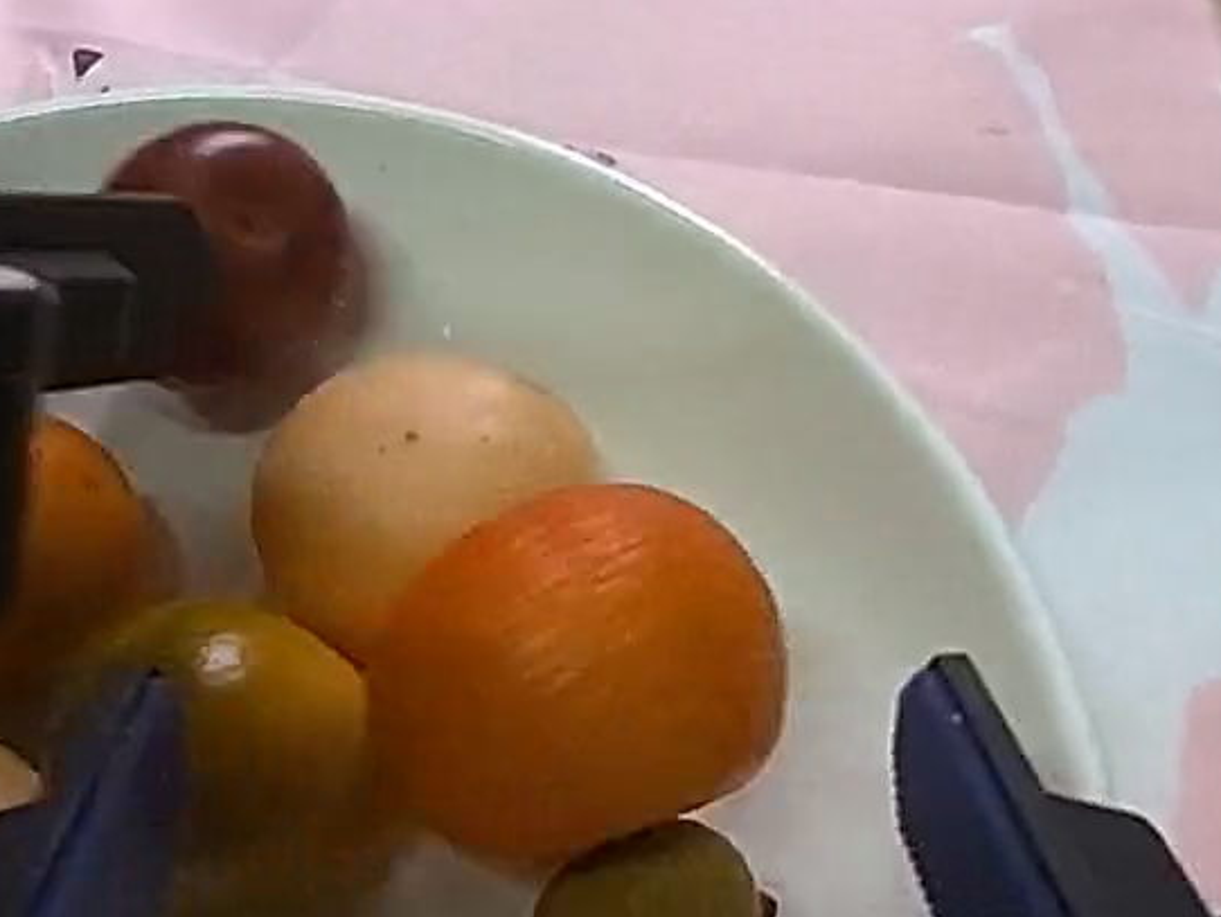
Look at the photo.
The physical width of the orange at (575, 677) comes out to 4.6 cm.
